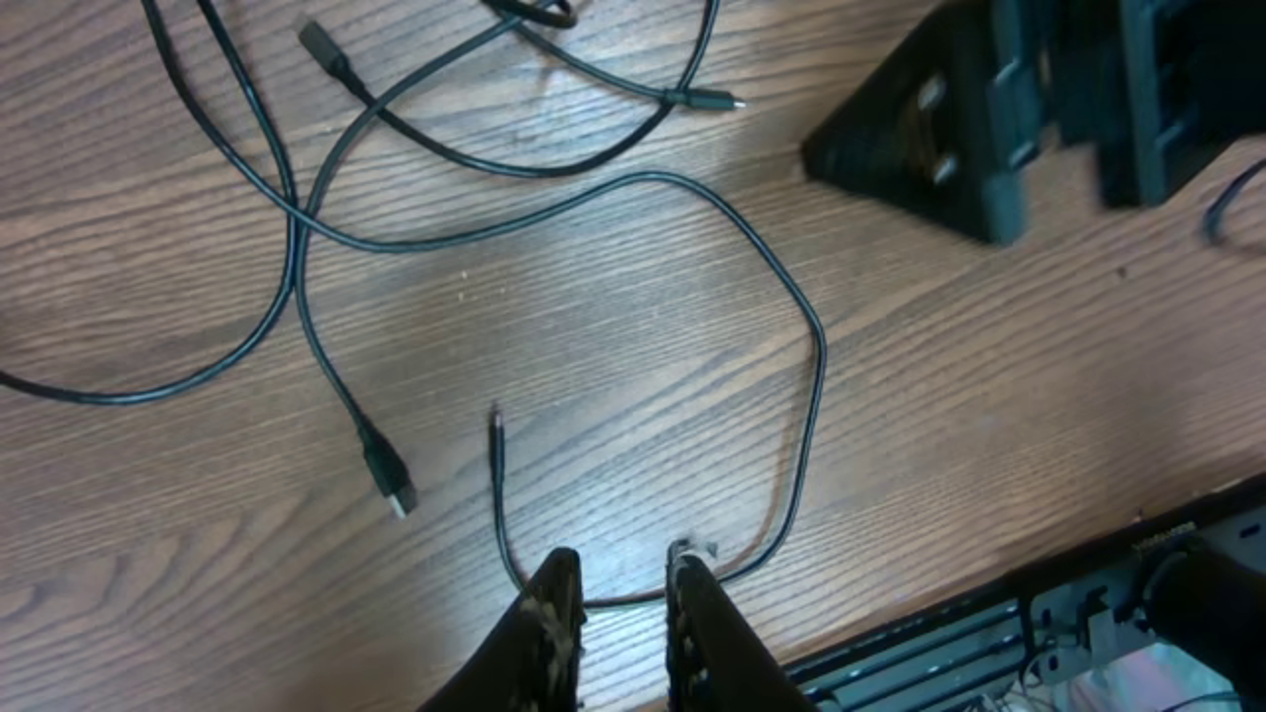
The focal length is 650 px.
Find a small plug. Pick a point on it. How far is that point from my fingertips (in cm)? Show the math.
Where the fingertips would meet: at (628, 584), depth: about 9.5 cm
Small plug: at (384, 461), depth: about 32.0 cm
Ahead = object depth - fingertip depth = 32.0 - 9.5 = 22.5 cm
Right of the fingertips: about -12.4 cm
Down from the fingertips: about 1.9 cm
Distance = sqrt(ahead^2 + right^2 + down^2) = sqrt(22.5^2 + (-12.4)^2 + 1.9^2) = 25.8 cm
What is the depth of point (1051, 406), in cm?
39.0
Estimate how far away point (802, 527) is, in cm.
37.7
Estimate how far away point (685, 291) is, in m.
0.335
